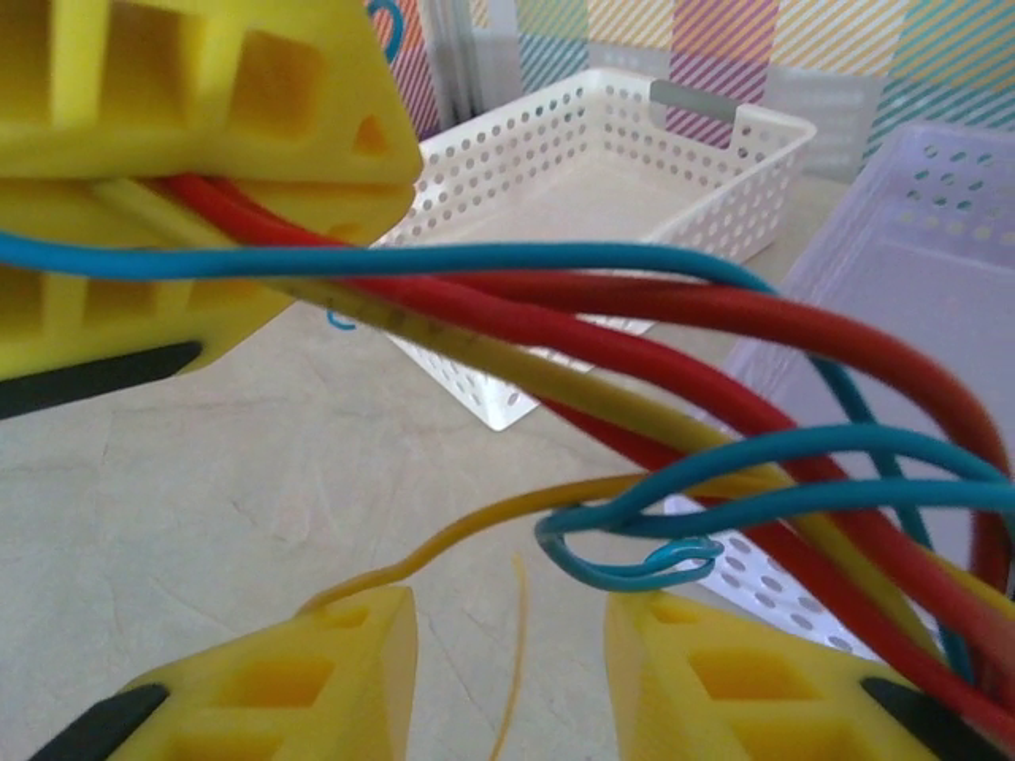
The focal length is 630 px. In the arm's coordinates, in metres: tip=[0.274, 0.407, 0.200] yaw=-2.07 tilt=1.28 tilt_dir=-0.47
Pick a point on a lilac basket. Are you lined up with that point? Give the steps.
Lilac basket: pixel (911, 257)
Spot straight below the gripper: (510, 617)
Error right in the picture: about 0.259 m
Error up in the picture: about 0.323 m
Picture right, in the arm's axes = (cos(yaw), sin(yaw)) = (cos(-2.07), sin(-2.07)) = (-0.479, -0.878)
Picture up, in the arm's axes = (-sin(yaw), cos(yaw)) = (0.878, -0.479)
Move = error right * picture right + error up * picture up = 0.259 * (-0.479, -0.878) + 0.323 * (0.878, -0.479) = (0.160, -0.382) m
Target = tip + move = (0.274, 0.407) + (0.160, -0.382) = (0.434, 0.025) m
Length of the move = sqrt(0.160^2 + (-0.382)^2) = 0.414 m
Lined up (within 0.02 m)? 0.414 >= 0.02, so no
